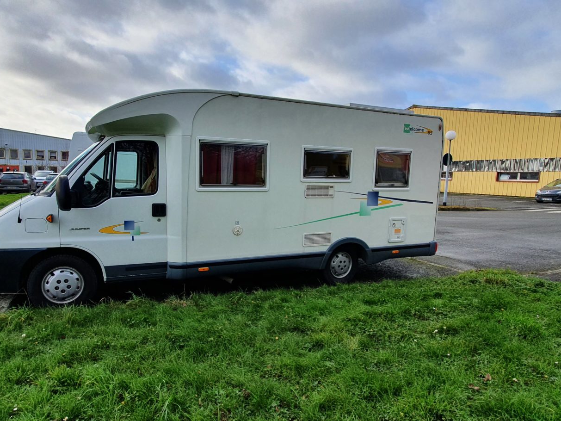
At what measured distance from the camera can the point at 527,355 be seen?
129 inches

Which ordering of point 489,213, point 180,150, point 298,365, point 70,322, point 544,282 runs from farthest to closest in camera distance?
point 489,213
point 544,282
point 180,150
point 70,322
point 298,365

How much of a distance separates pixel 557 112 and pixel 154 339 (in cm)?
3247

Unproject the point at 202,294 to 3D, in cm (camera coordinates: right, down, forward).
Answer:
(-99, 104, 473)

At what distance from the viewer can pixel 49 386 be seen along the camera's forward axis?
8.25 feet

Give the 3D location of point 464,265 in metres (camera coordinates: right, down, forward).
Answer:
(3.27, 0.99, 7.29)

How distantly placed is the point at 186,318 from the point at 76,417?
5.26 ft

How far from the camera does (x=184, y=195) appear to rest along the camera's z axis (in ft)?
14.5

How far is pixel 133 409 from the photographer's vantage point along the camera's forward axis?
2.37 metres

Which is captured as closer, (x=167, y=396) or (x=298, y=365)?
(x=167, y=396)

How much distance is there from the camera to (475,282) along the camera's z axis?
5491 mm

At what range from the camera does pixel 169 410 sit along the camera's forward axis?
93.2 inches

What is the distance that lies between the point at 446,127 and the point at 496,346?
32.8 metres

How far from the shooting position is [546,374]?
3.03 metres

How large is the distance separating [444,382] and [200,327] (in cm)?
205

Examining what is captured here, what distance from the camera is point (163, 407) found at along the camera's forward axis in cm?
239

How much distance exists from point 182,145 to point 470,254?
6621mm

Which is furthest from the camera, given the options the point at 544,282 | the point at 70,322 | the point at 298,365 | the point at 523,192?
the point at 523,192

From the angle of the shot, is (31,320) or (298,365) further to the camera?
(31,320)

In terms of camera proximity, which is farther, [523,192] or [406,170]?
[523,192]

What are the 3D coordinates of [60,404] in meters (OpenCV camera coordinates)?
(-1.40, 1.23, 2.34)

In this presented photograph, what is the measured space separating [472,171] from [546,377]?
3244 centimetres

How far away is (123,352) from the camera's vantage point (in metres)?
3.06
